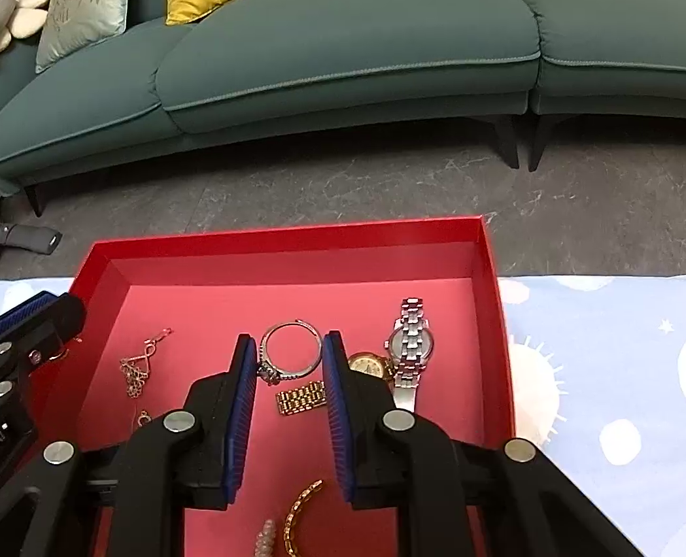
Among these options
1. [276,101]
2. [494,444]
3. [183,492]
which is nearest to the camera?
[183,492]

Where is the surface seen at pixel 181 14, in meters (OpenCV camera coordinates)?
(-0.382, -0.649, 0.778)

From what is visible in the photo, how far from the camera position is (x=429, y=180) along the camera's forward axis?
2.760ft

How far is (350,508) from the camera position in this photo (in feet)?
0.54

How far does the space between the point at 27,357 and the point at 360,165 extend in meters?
0.87

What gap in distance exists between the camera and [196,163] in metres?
1.05

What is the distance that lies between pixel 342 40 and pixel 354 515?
637 millimetres

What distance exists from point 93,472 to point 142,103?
0.79 metres

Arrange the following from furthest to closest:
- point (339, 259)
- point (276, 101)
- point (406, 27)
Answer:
point (276, 101)
point (406, 27)
point (339, 259)

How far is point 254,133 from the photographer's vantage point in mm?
726

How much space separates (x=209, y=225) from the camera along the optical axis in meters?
0.88

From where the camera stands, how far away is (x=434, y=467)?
0.07 meters

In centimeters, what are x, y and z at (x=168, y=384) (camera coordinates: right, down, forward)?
(-10.1, 6.5, 21.7)

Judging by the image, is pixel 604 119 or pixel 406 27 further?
pixel 604 119

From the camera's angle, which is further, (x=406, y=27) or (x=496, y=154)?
(x=496, y=154)

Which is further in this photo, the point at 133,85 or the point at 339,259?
the point at 133,85

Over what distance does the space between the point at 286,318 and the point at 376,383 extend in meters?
0.14

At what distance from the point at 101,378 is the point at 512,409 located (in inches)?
9.25

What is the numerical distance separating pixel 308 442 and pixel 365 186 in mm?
736

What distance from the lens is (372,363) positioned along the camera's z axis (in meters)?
0.20

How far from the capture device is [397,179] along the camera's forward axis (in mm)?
860

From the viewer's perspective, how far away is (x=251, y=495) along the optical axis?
0.17m

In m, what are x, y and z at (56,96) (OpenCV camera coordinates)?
(-0.679, -0.430, 0.712)
